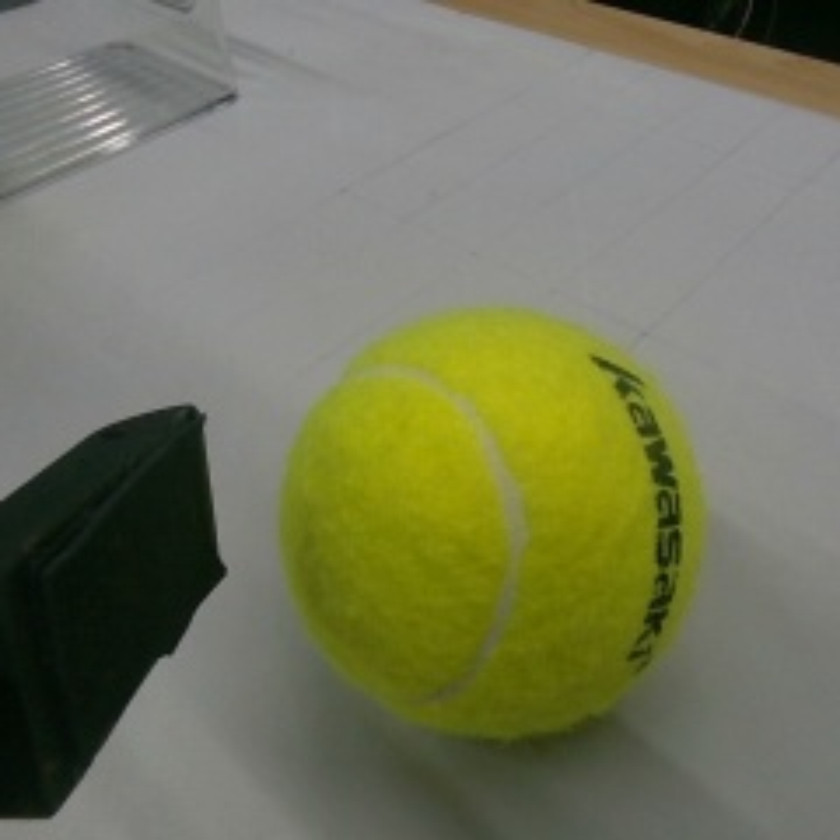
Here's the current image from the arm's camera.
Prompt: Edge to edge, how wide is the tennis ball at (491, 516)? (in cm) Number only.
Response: 5.9

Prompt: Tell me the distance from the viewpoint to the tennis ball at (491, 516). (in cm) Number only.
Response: 9.2

